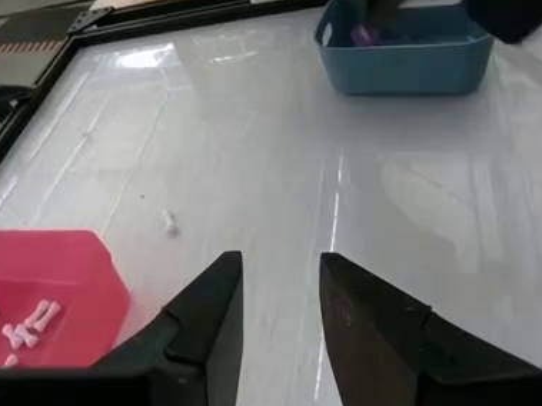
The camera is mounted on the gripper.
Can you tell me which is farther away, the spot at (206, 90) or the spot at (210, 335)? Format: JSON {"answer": "spot at (206, 90)"}
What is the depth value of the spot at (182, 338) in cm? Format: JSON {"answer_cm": 7}
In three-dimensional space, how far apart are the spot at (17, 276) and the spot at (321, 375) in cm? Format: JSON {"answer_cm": 27}
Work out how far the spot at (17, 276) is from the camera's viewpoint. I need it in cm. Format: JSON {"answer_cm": 39}
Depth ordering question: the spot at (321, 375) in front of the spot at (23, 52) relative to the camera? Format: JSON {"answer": true}
